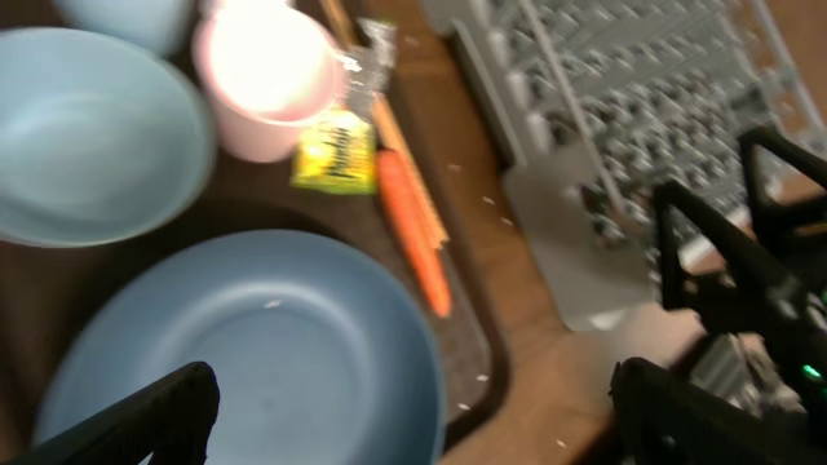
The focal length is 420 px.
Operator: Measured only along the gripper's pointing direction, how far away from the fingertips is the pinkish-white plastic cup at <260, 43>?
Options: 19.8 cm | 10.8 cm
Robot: 19.8 cm
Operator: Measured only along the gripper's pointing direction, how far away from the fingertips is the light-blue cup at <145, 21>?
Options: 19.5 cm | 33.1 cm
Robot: 19.5 cm
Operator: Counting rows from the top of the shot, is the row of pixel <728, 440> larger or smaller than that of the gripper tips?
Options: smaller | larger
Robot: larger
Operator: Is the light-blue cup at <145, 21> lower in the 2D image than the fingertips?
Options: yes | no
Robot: no
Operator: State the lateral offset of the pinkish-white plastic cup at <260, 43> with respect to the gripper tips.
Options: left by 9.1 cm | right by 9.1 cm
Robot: left by 9.1 cm
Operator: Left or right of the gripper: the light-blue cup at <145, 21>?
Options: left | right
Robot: left
